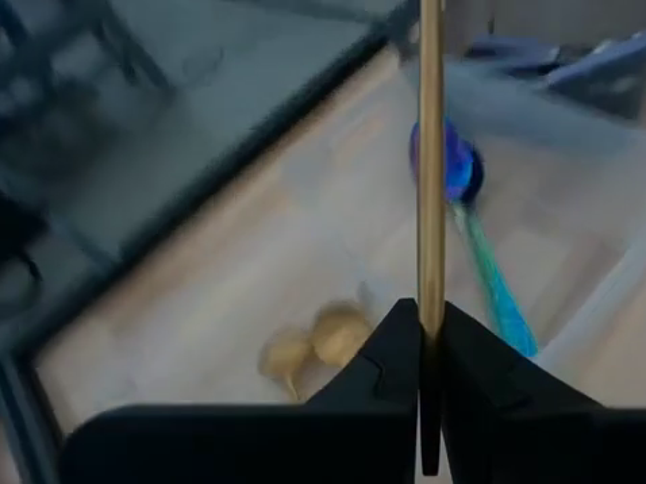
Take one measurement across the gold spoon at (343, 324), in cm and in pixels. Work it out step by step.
Real span: about 4.3 cm
Opposite edges: (320, 359), (356, 305)
Span in pixels = sqrt((356 - 320)^2 + (359 - 305)^2) = 65 px
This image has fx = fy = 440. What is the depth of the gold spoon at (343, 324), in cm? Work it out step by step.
Distance from the camera = focal length * real span / span in pixels = 440 * 4.3 / 65 = 29.1 cm
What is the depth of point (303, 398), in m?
0.274
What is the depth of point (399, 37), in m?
0.371
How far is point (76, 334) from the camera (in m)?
0.360
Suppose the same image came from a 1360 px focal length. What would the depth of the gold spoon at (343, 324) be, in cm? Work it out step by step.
Distance from the camera = focal length * real span / span in pixels = 1360 * 4.3 / 65 = 90.0 cm
